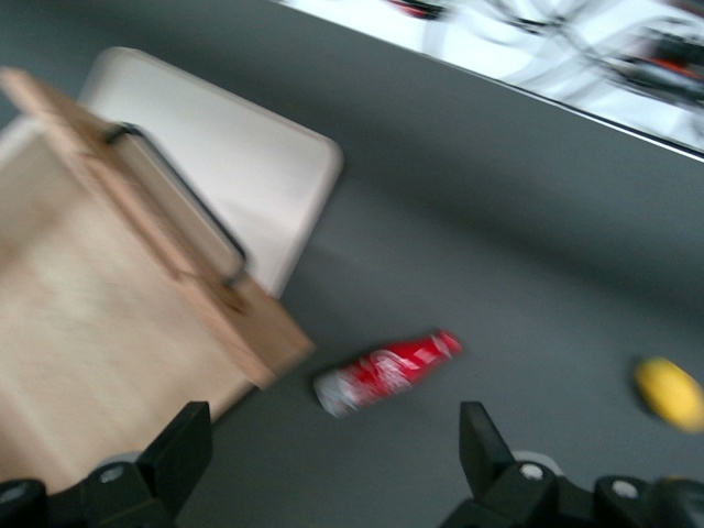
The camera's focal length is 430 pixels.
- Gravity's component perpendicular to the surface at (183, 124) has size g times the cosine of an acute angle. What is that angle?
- 0 deg.
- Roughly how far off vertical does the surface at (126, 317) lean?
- 84 deg.
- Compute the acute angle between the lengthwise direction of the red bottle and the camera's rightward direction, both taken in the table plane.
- 28 deg.
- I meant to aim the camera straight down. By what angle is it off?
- 5 deg.
